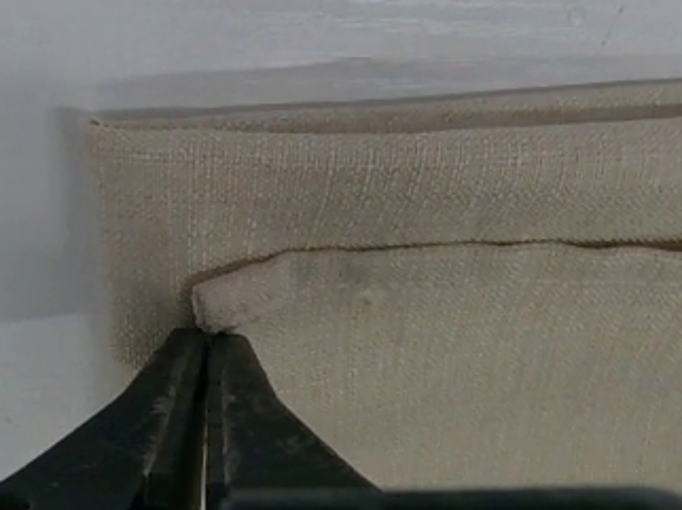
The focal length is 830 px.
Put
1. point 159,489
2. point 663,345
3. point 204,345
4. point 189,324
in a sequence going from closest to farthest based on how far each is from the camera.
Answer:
1. point 159,489
2. point 204,345
3. point 189,324
4. point 663,345

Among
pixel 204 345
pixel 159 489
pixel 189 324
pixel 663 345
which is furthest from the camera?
pixel 663 345

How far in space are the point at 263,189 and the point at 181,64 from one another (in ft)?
0.082

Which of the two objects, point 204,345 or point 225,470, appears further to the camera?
point 204,345

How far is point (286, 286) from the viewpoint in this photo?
0.500 feet

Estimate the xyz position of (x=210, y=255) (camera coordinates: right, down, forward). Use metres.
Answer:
(-0.023, 0.000, 0.147)

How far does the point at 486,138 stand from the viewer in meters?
0.148

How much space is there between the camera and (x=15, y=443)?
0.163m

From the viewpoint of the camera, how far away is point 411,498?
3.5 cm

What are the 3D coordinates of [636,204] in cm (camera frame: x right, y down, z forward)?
(5.5, -1.0, 16.3)

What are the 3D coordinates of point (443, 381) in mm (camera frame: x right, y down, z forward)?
(21, 27, 179)

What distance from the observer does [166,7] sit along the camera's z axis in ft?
0.424

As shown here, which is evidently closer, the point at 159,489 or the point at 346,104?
the point at 159,489

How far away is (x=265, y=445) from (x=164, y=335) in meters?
0.069

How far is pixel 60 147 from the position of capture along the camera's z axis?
13.5 centimetres

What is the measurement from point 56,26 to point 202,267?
0.159ft

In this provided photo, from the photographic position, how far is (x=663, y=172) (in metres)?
0.160

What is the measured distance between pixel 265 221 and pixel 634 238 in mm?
74

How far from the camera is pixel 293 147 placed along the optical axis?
139 mm

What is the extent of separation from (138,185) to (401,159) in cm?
4.5

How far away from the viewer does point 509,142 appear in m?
0.149

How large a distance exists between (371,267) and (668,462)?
0.106 m

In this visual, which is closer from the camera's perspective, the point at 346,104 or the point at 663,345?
the point at 346,104
